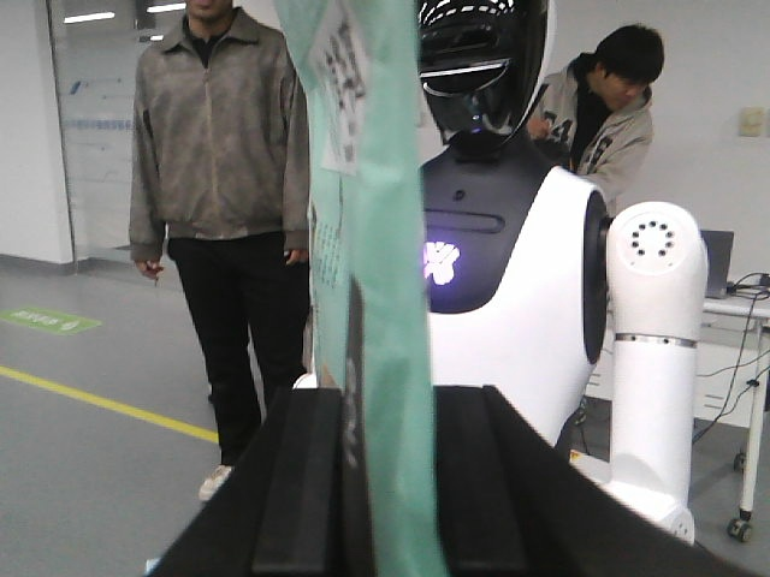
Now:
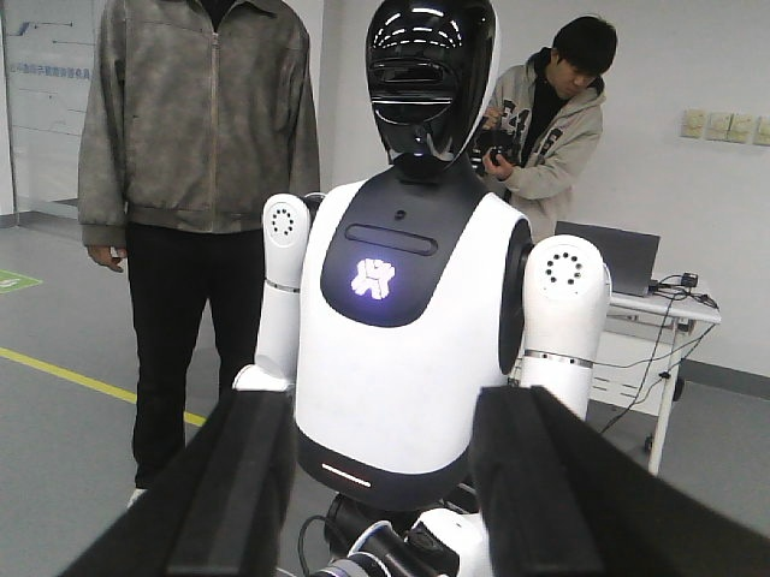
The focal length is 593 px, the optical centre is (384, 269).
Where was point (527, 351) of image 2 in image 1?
[618, 335]
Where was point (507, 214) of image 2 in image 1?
[578, 186]
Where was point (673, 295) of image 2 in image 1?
[754, 295]
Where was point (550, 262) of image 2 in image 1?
[635, 233]
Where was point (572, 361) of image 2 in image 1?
[672, 342]
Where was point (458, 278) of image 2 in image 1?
[531, 255]
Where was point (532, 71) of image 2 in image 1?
[572, 80]
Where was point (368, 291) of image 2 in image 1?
[431, 276]
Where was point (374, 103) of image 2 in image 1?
[422, 78]
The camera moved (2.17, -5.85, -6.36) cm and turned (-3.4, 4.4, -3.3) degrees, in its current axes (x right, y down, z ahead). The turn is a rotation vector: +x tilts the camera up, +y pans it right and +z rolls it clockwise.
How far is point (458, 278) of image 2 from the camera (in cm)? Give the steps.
Match in image 1: (531, 255)
Lens distortion: small
With the camera's turn undone = (531, 255) rotated by (3.4, -4.4, 3.3) degrees = (485, 227)
Parallax in y = 227 − 278 = -51 px
Pixels from centre = 227 − 269 = -42 px
Depth = (focal length × move down − pixels from centre × move ahead) ÷ parallax = (593 × (-5.85) − (-42) × (-6.36)) ÷ (-51) = (-3469.05 − 267.12) ÷ (-51) = -3736.17 ÷ (-51) = 73.3 cm
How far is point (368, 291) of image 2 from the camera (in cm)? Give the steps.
Match in image 1: (431, 276)
Lens distortion: small
With the camera's turn undone = (431, 276) rotated by (3.4, -4.4, 3.3) degrees = (386, 242)
Parallax in y = 242 − 291 = -49 px
Pixels from centre = 242 − 269 = -27 px
Depth = (focal length × move down − pixels from centre × move ahead) ÷ parallax = (593 × (-5.85) − (-27) × (-6.36)) ÷ (-49) = (-3469.05 − 171.72) ÷ (-49) = -3640.77 ÷ (-49) = 74.3 cm
